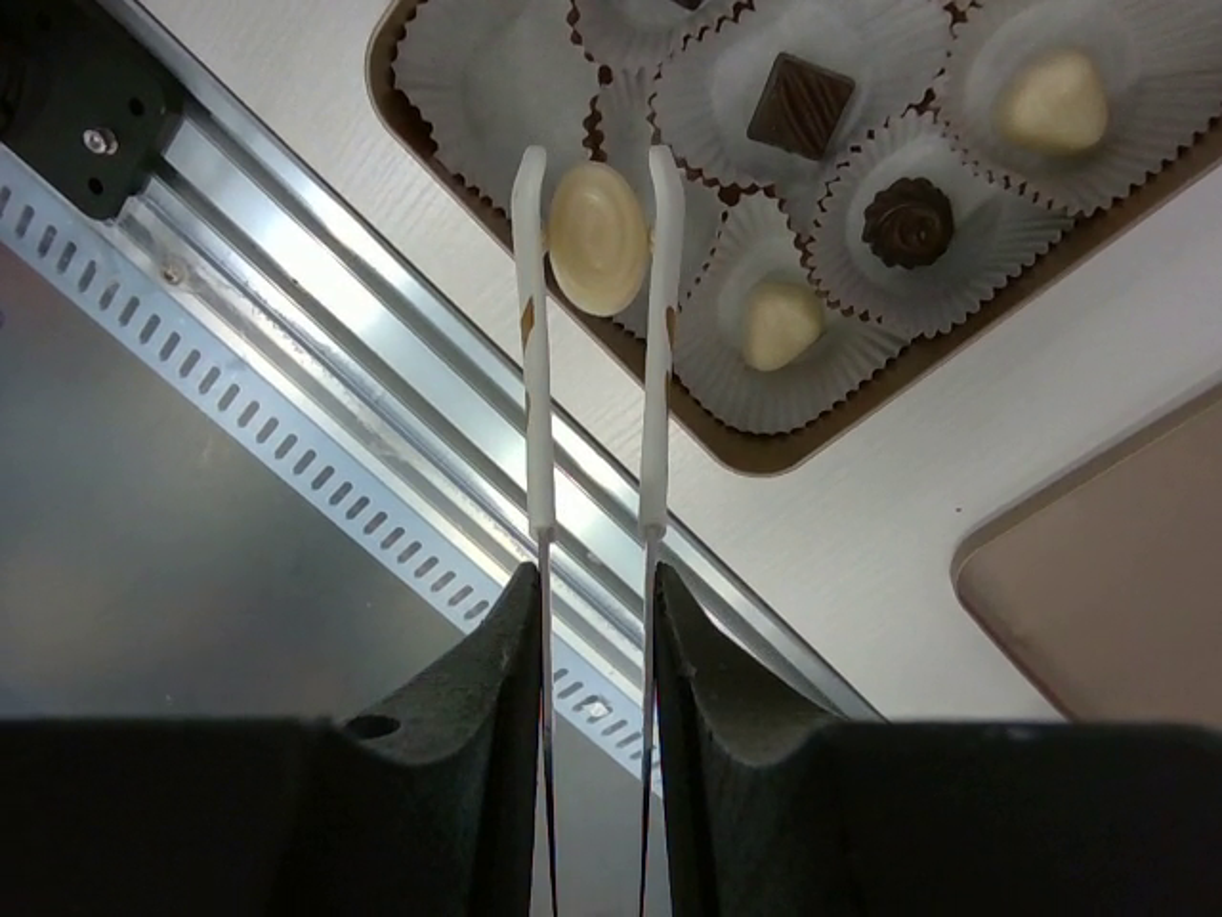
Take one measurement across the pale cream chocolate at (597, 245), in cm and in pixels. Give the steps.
Physical size ≈ 3.8 cm
Opposite edges: (597, 163), (597, 316)
Size in the image = 316 - 163 = 153 px
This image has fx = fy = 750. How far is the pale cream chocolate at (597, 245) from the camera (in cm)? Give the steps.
Depth = focal length · physical size / size in the image = 750 · 3.8 / 153 = 18.6 cm
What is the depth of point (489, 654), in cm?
9.4
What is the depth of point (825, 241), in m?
0.241
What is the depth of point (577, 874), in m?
0.461
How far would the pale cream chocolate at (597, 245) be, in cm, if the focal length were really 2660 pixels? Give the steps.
Depth = focal length · physical size / size in the image = 2660 · 3.8 / 153 = 66.1 cm
